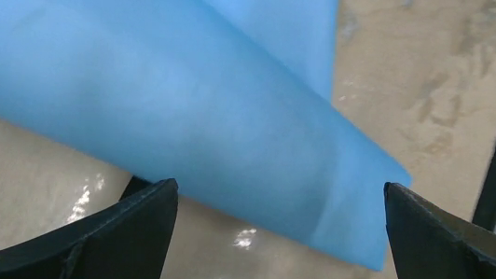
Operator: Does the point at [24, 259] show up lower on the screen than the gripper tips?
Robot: yes
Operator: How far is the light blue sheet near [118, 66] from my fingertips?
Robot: around 78 millimetres
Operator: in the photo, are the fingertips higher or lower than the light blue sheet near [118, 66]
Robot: lower
